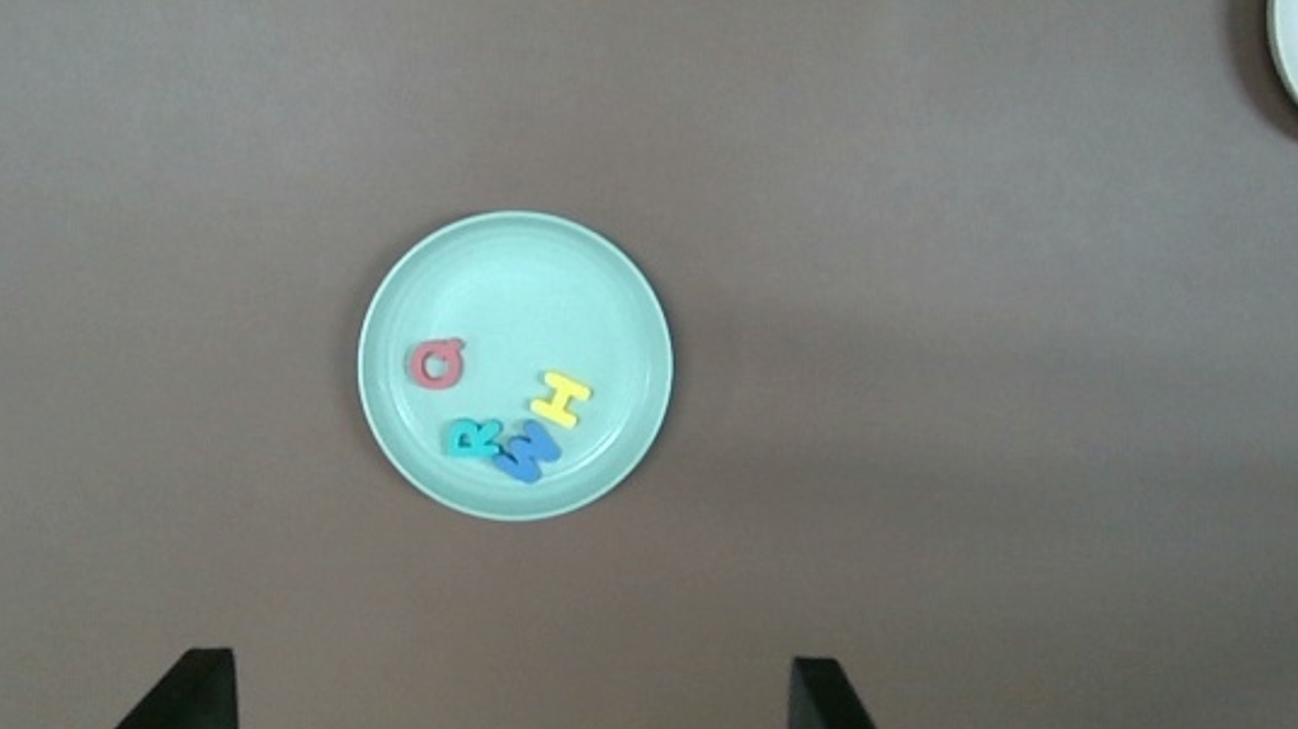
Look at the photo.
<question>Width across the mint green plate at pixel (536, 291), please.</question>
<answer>19.9 cm</answer>
